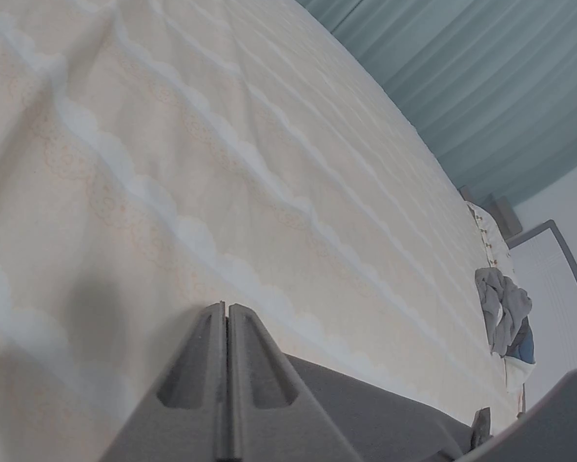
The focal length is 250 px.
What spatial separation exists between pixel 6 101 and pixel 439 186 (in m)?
0.941

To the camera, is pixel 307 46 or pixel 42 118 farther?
pixel 307 46

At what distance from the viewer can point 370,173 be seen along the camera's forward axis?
32.7cm

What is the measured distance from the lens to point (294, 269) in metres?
0.160

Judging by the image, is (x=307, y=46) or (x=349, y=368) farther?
(x=307, y=46)

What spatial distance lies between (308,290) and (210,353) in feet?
0.323

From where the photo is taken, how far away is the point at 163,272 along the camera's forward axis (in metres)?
0.100

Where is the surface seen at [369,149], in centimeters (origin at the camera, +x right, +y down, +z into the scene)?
(12.6, -11.8, 37.1)

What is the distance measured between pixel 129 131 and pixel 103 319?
0.299 ft

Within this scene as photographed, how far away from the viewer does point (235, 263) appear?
5.11 inches

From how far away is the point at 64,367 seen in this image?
60mm

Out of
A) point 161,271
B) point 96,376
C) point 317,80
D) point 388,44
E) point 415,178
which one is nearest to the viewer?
point 96,376

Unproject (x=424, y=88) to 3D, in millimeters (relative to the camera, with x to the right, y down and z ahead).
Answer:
(807, -747, 1239)

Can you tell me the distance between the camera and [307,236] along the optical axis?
18.1 cm

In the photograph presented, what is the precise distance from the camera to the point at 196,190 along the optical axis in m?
0.127

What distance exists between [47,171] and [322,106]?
315mm

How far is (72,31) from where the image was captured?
0.088 meters

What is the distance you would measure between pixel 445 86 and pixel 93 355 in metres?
1.697

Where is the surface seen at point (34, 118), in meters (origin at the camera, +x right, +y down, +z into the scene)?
(-0.109, -0.045, 0.067)

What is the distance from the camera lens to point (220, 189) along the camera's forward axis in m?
0.139

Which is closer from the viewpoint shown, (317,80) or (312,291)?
(312,291)

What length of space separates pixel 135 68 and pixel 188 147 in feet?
0.224

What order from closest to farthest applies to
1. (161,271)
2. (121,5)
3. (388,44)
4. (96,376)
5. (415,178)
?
(96,376) < (161,271) < (121,5) < (415,178) < (388,44)
